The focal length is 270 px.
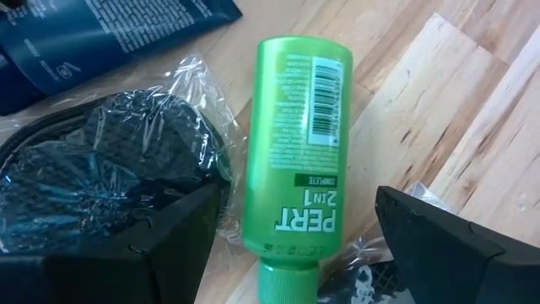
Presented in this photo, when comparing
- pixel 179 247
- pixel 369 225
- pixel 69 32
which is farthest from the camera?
pixel 369 225

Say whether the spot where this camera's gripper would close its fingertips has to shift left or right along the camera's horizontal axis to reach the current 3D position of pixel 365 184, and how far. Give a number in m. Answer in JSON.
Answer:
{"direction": "right", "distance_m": 0.031}

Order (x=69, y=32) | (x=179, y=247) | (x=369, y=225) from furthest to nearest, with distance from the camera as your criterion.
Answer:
(x=369, y=225)
(x=69, y=32)
(x=179, y=247)

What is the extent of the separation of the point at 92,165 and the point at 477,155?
0.534ft

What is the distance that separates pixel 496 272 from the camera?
5.5cm

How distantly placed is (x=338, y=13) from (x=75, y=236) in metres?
0.14

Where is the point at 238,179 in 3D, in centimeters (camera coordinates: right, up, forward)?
(-1.4, -1.0, 11.2)

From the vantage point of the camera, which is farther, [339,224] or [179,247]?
[339,224]

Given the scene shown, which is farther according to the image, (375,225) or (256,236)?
(375,225)

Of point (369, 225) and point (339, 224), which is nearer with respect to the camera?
point (339, 224)

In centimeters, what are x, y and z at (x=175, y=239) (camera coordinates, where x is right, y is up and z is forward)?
(-2.5, -2.2, 7.0)

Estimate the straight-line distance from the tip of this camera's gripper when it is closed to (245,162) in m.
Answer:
0.03

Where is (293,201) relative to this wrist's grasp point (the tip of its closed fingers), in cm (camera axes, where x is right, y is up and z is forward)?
(-0.3, 0.4, -1.9)

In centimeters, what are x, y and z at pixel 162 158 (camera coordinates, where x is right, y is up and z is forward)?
(-4.2, -0.1, 10.4)

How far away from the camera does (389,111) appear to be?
0.12m

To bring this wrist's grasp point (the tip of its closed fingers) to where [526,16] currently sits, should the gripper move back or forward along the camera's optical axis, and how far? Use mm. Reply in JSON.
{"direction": "forward", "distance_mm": 18}

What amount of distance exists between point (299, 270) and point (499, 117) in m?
0.12

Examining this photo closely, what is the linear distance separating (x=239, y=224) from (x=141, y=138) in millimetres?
51

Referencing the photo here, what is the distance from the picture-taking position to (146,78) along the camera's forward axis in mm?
114

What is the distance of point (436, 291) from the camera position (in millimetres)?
72

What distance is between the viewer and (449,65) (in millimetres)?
124

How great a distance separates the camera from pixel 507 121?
12.5cm

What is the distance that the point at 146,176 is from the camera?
0.10 meters

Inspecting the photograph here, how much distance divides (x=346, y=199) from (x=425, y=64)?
0.236ft

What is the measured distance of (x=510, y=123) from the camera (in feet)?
0.41

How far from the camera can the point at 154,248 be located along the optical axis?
61 mm

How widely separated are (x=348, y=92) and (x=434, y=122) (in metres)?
0.05
